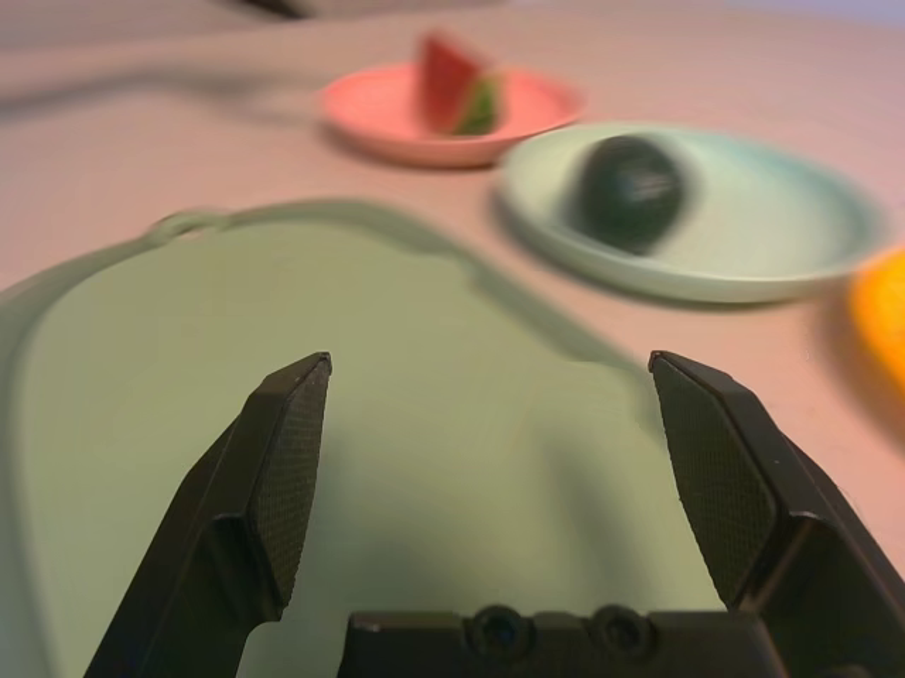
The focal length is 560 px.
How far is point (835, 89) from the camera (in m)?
0.48
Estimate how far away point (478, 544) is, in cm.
15.4
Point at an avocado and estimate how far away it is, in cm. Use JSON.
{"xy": [632, 189], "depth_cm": 24.2}
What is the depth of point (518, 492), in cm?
16.8
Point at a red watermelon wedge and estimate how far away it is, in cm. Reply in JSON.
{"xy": [457, 81], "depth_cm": 36.4}
